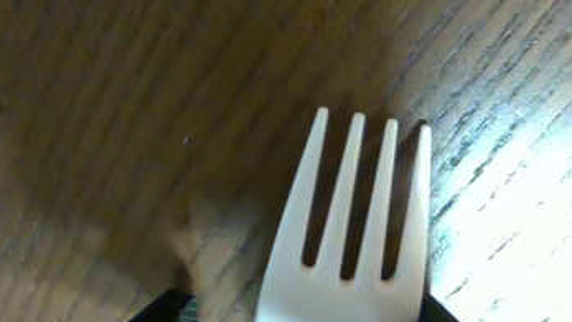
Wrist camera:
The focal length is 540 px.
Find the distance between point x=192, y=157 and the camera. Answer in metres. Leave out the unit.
0.084
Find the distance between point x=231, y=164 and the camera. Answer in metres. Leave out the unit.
0.084
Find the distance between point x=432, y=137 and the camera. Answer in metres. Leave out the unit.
0.079
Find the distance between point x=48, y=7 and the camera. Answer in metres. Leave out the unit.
0.075
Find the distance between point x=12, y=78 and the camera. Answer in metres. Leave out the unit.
0.080
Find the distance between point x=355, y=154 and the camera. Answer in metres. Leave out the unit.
0.081
